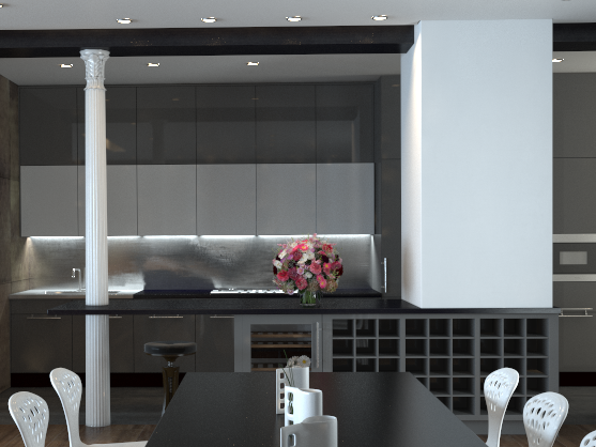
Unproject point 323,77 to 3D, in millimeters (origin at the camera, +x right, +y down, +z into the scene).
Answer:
(244, -1416, 9296)

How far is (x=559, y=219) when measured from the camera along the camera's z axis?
9.20m

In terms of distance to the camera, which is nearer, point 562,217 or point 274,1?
point 274,1

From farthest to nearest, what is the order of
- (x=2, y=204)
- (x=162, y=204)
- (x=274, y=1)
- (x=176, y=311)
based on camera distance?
(x=162, y=204) > (x=2, y=204) > (x=176, y=311) > (x=274, y=1)

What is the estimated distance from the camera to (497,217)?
6906 millimetres

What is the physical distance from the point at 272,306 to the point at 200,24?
2.13 m

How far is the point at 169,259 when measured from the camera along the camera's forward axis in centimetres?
985

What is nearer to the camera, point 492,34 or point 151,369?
point 492,34

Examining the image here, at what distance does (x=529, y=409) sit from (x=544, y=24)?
150 inches

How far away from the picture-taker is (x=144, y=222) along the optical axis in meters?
9.48

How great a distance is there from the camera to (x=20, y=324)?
9012 mm

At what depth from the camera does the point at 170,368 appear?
6715 millimetres

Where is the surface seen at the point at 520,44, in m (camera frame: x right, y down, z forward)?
(1.58, -1.28, 6.93)

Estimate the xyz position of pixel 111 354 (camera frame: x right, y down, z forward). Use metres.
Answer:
(-1.80, 1.26, 9.03)

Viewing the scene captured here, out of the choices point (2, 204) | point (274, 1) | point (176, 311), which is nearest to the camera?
point (274, 1)

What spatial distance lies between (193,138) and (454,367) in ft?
12.2

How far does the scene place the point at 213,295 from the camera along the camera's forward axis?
9.05m

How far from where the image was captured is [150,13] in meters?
6.51

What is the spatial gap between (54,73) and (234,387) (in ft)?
16.9

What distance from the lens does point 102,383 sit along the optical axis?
23.6ft

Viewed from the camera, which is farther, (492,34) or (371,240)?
(371,240)

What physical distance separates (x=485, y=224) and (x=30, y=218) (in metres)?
4.76

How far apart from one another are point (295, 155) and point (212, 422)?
6.03 meters
